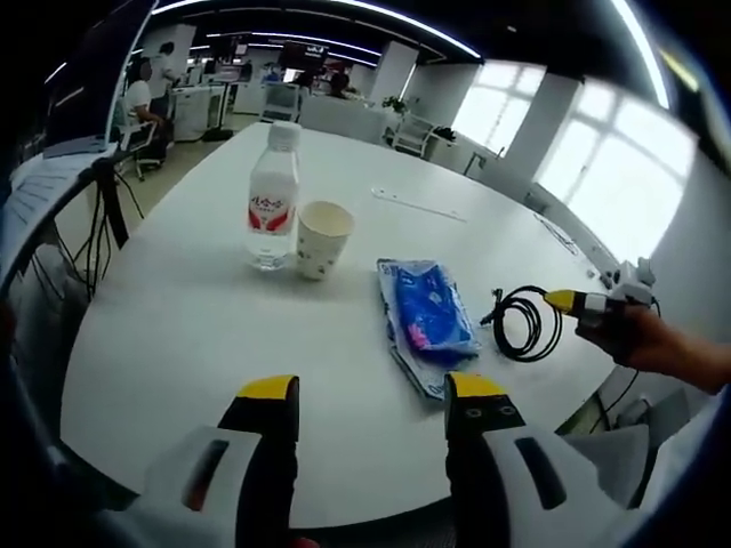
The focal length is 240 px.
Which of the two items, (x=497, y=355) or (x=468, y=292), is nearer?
(x=497, y=355)

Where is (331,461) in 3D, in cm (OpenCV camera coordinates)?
(-3.5, 16.0, 15.6)

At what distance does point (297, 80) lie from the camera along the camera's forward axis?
2095mm

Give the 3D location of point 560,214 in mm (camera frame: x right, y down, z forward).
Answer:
(2086, -652, 2042)

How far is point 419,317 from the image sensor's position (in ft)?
0.915

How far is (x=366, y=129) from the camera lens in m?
1.073

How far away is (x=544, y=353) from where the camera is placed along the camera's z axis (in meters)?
0.319

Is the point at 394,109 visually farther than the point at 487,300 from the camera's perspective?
Yes

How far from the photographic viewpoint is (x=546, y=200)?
2212 millimetres

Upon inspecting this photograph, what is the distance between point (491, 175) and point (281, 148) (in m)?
3.238

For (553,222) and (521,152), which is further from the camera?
(521,152)

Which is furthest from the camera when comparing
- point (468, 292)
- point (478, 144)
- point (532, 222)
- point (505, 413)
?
point (478, 144)

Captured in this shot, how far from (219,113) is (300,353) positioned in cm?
394.6

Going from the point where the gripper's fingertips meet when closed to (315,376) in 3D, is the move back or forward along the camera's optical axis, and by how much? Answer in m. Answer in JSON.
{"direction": "forward", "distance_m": 0.088}

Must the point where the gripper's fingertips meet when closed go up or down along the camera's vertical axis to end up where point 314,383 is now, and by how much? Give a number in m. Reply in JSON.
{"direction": "down", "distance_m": 0.054}

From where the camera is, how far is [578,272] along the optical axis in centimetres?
86.3

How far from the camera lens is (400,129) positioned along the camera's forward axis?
2.909 meters

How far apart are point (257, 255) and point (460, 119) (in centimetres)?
483.6

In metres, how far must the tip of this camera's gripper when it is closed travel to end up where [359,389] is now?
0.112

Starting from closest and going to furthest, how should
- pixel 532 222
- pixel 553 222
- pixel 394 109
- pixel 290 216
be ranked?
pixel 290 216, pixel 532 222, pixel 553 222, pixel 394 109

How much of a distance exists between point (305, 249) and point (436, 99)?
575.6cm

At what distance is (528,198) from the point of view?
7.656ft

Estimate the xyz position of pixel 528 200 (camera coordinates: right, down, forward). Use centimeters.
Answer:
(182.0, -84.7, 232.3)

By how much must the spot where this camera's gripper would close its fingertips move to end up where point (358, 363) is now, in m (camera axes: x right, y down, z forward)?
(-0.013, 0.043, 0.113)

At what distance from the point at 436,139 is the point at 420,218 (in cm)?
310.4

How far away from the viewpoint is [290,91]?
6.414ft

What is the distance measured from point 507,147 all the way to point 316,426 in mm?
3715
